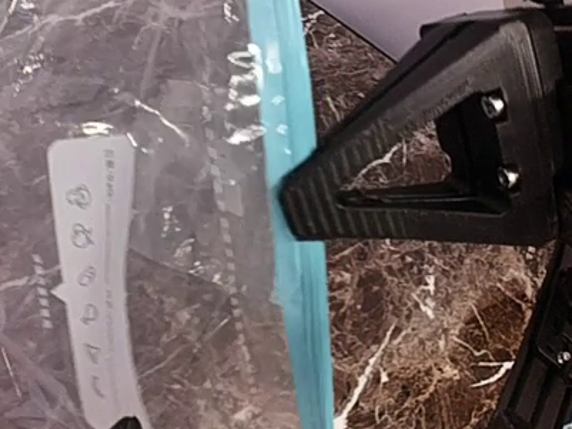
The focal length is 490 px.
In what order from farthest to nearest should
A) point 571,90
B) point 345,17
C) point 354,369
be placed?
point 345,17 > point 354,369 > point 571,90

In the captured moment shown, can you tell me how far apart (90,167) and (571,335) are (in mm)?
460

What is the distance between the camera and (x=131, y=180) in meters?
0.152

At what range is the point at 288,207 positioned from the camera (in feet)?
0.441

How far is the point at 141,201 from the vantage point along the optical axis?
0.155m

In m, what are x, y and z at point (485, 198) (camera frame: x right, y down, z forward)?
(0.060, -0.004, 0.139)

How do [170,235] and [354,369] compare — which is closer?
[170,235]

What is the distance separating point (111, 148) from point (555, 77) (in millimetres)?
137

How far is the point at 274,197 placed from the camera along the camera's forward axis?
5.42 inches

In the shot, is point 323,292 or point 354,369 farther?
point 354,369

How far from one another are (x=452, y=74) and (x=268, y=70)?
0.048 metres

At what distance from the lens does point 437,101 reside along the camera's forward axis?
0.395ft

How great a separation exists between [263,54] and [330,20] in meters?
0.524

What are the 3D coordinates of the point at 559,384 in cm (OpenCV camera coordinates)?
(25.9, 16.6, 39.9)

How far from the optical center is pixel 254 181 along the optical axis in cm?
14.1

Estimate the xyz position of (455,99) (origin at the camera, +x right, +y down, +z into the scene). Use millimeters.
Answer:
(44, -30, 119)

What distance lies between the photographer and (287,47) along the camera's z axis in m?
0.124

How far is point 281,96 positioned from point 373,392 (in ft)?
0.926

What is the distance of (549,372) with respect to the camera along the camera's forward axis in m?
0.403

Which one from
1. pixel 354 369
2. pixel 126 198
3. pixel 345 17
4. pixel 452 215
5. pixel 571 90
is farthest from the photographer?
pixel 345 17

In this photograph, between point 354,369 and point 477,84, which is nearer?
point 477,84

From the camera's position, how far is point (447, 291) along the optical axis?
421 mm

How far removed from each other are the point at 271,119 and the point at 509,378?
37.2 cm
